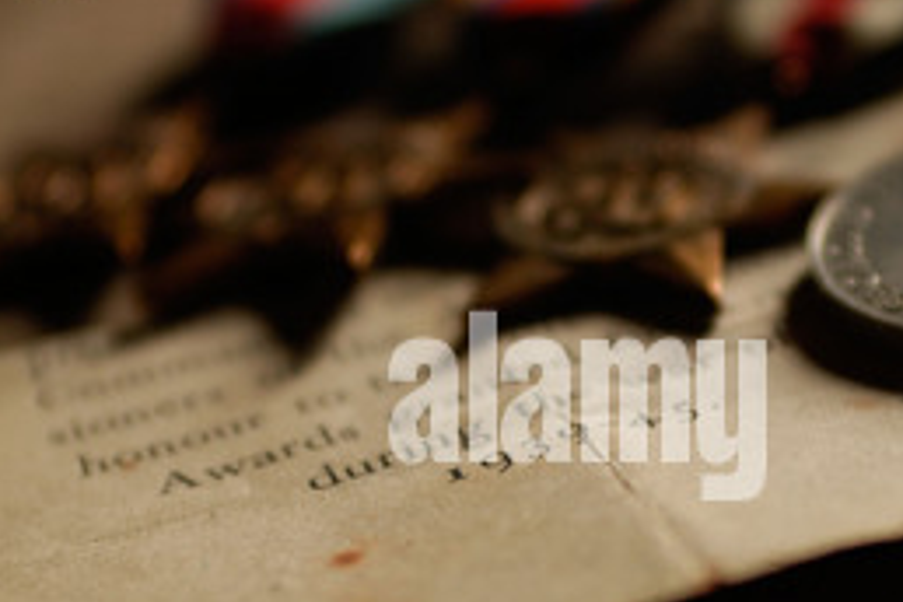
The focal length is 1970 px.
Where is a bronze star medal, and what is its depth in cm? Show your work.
Position in the image: (638, 222)
Opposite edges: (484, 281), (817, 187)
Size in pixels = √((817 − 484)² + (281 − 187)²) = 346 px
Actual size ≈ 3.2 cm
Distance = focal length × actual size ÷ size in pixels = 1970 × 3.2 ÷ 346 = 18.2 cm
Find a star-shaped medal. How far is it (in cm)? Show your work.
Position in the image: (302, 204)
Opposite edges: (141, 285), (481, 117)
Size in pixels = √((481 − 141)² + (285 − 117)²) = 379 px
Actual size ≈ 3.9 cm
Distance = focal length × actual size ÷ size in pixels = 1970 × 3.9 ÷ 379 = 20.3 cm
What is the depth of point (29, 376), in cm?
18.7
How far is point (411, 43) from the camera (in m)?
0.24
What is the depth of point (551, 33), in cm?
22.1
